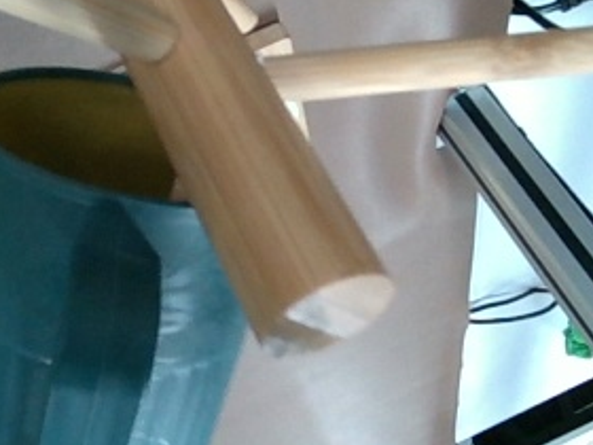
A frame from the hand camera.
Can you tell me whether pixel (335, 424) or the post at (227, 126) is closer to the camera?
The post at (227, 126) is the nearer one.
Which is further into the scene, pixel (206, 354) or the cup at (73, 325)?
My answer is pixel (206, 354).
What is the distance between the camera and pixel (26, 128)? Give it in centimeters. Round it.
Somewhere near 18 centimeters.
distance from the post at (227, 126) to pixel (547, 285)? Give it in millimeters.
Roughly 486 millimeters in a straight line.
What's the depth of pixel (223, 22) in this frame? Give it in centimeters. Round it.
16 centimeters or so.
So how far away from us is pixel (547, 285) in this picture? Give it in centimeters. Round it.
Approximately 59 centimeters.
